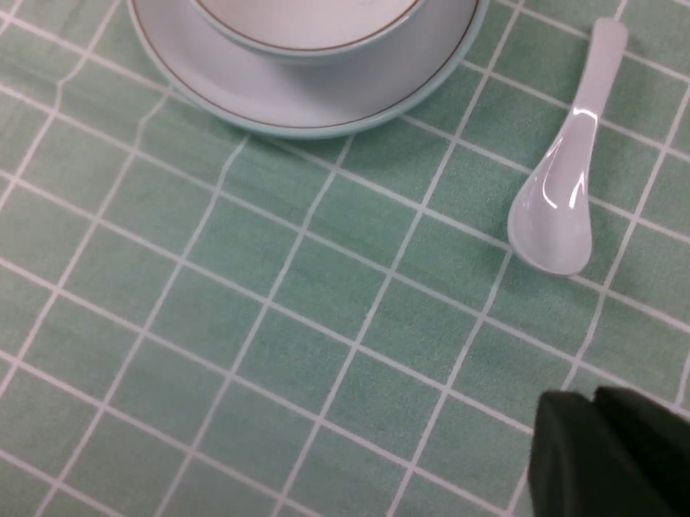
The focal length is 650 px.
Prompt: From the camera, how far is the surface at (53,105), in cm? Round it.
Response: approximately 34 cm

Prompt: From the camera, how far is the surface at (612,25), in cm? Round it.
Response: approximately 34 cm

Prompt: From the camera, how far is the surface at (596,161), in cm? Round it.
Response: approximately 33 cm

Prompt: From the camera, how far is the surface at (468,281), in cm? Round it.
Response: approximately 32 cm

